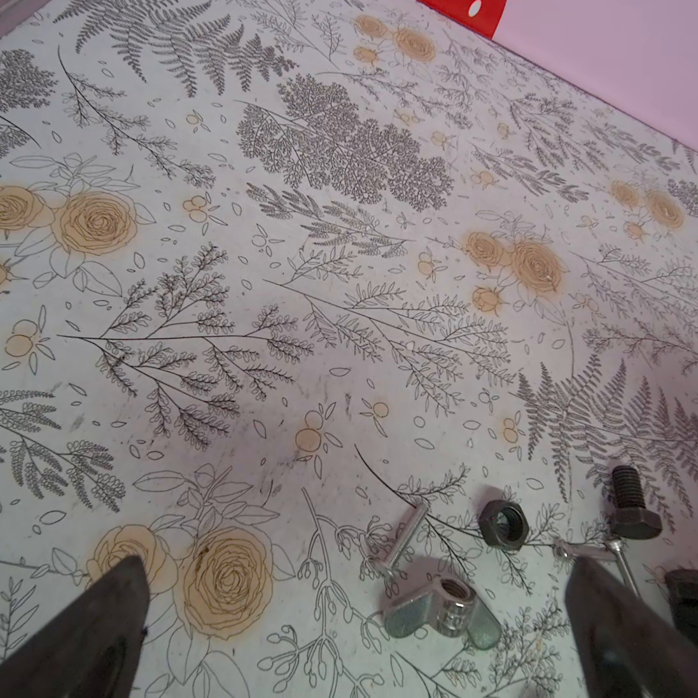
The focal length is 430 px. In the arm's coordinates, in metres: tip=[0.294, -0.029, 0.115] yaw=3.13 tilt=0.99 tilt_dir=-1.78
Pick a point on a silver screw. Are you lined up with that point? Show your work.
Silver screw: at (387, 561)
Spot straight below the gripper: (295, 573)
Offset right in the image: about 0.041 m
Offset up in the image: about 0.004 m
Image right, in the arm's axes = (cos(yaw), sin(yaw)) = (cos(3.13), sin(3.13)) = (-1.000, 0.012)
Image up, in the arm's axes = (-sin(yaw), cos(yaw)) = (-0.012, -1.000)
Move = offset right * image right + offset up * image up = 0.041 * (-1.000, 0.012) + 0.004 * (-0.012, -1.000) = (-0.041, -0.004) m
New position = tip + move = (0.294, -0.029) + (-0.041, -0.004) = (0.253, -0.033) m
Length of the move = sqrt((-0.041)^2 + (-0.004)^2) = 0.041 m
Lined up (within 0.02 m)? 0.041 >= 0.02, so no
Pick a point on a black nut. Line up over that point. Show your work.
Black nut: at (502, 518)
Spot straight below the gripper: (295, 573)
Offset right in the image: about 0.103 m
Offset up in the image: about 0.022 m
Image right, in the arm's axes = (cos(yaw), sin(yaw)) = (cos(3.13), sin(3.13)) = (-1.000, 0.012)
Image up, in the arm's axes = (-sin(yaw), cos(yaw)) = (-0.012, -1.000)
Move = offset right * image right + offset up * image up = 0.103 * (-1.000, 0.012) + 0.022 * (-0.012, -1.000) = (-0.103, -0.021) m
New position = tip + move = (0.294, -0.029) + (-0.103, -0.021) = (0.191, -0.050) m
Length of the move = sqrt((-0.103)^2 + (-0.021)^2) = 0.105 m
Lined up before moving (within 0.02 m)? 0.105 >= 0.02, so no
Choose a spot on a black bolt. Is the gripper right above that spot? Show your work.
Black bolt: at (634, 521)
Spot straight below the gripper: (295, 573)
Offset right in the image: about 0.173 m
Offset up in the image: about 0.021 m
Image right, in the arm's axes = (cos(yaw), sin(yaw)) = (cos(3.13), sin(3.13)) = (-1.000, 0.012)
Image up, in the arm's axes = (-sin(yaw), cos(yaw)) = (-0.012, -1.000)
Move = offset right * image right + offset up * image up = 0.173 * (-1.000, 0.012) + 0.021 * (-0.012, -1.000) = (-0.173, -0.019) m
New position = tip + move = (0.294, -0.029) + (-0.173, -0.019) = (0.121, -0.048) m
Length of the move = sqrt((-0.173)^2 + (-0.019)^2) = 0.174 m
Lined up (within 0.02 m)? 0.174 >= 0.02, so no
